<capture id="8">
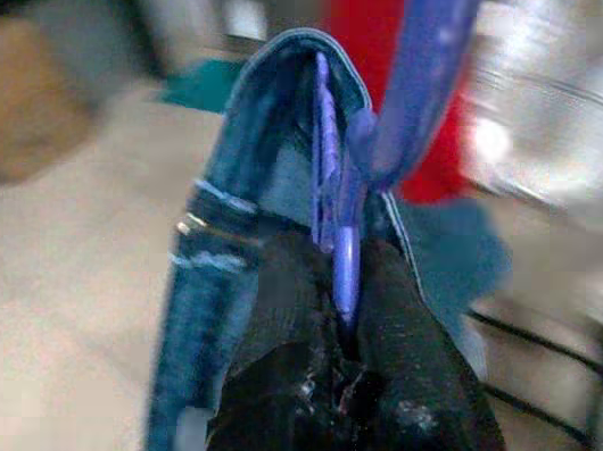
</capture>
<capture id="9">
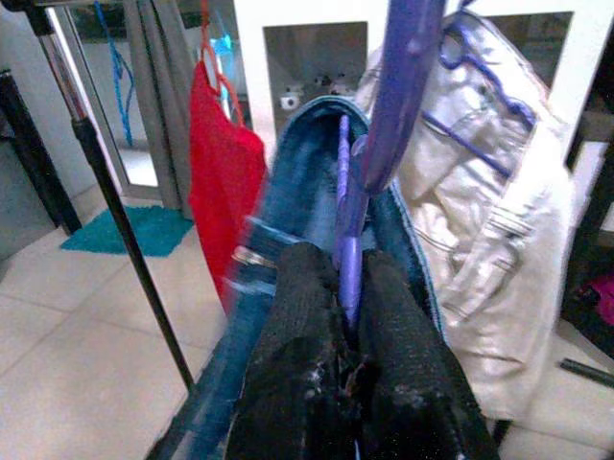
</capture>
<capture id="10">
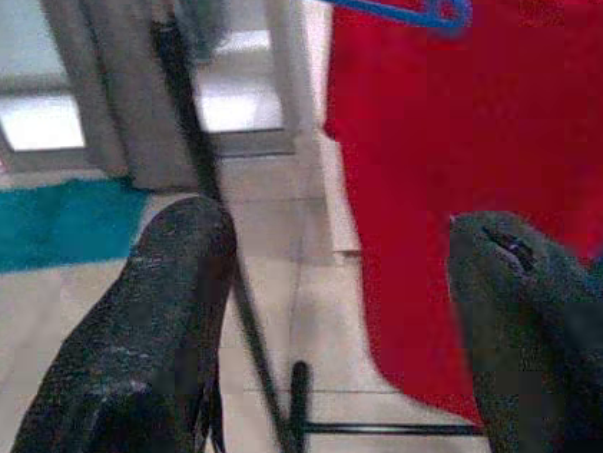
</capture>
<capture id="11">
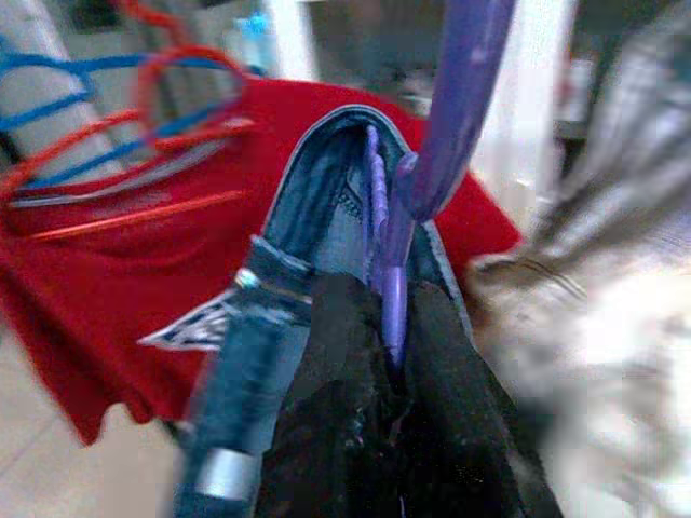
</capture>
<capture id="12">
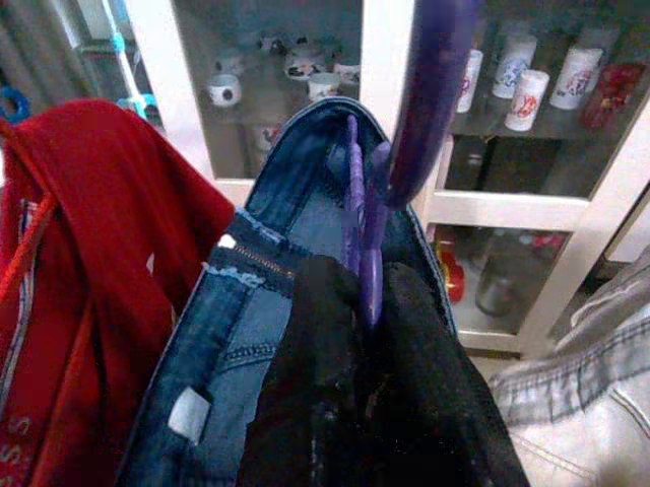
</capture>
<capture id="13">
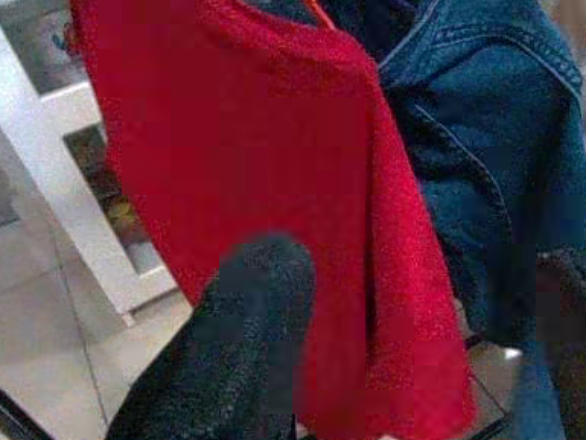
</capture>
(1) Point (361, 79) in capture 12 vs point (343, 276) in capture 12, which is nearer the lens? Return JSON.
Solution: {"value": "point (343, 276) in capture 12"}
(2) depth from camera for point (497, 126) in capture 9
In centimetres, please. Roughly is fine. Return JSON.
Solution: {"value_cm": 37}
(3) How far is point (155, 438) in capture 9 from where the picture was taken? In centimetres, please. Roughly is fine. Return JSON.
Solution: {"value_cm": 88}
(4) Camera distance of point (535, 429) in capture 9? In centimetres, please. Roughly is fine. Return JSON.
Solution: {"value_cm": 84}
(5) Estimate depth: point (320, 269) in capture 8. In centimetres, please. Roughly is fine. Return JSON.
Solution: {"value_cm": 8}
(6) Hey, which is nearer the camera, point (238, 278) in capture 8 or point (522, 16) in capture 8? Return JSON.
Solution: {"value": "point (238, 278) in capture 8"}
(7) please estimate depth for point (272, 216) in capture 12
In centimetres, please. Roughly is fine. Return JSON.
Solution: {"value_cm": 22}
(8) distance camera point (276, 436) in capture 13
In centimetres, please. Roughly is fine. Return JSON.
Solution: {"value_cm": 8}
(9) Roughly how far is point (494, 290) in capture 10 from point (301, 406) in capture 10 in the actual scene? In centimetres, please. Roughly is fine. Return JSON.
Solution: {"value_cm": 92}
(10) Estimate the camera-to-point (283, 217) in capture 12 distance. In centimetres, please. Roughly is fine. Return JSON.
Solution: {"value_cm": 22}
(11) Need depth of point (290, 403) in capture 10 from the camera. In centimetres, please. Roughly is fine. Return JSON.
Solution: {"value_cm": 96}
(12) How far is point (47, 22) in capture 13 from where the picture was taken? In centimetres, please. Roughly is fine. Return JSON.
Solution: {"value_cm": 86}
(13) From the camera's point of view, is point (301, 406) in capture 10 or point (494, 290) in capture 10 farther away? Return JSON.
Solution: {"value": "point (301, 406) in capture 10"}
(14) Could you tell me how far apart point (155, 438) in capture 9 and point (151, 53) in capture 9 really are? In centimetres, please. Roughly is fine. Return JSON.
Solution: {"value_cm": 112}
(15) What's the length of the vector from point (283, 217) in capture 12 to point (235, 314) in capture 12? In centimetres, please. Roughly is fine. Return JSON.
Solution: {"value_cm": 6}
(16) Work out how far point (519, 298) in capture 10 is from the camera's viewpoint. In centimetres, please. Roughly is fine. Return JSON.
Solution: {"value_cm": 8}
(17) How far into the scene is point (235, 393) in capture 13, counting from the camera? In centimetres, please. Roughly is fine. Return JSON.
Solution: {"value_cm": 6}
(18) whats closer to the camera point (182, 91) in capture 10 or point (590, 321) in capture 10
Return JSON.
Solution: {"value": "point (590, 321) in capture 10"}
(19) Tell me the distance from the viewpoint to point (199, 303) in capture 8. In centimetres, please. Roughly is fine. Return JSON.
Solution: {"value_cm": 20}
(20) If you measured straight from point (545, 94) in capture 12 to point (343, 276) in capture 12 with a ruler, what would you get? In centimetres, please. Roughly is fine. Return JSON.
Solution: {"value_cm": 75}
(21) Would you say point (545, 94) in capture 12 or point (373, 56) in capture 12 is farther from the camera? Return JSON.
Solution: {"value": "point (545, 94) in capture 12"}
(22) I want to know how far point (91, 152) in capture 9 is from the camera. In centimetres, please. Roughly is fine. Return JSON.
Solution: {"value_cm": 59}
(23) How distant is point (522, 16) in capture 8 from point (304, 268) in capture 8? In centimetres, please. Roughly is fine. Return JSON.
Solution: {"value_cm": 44}
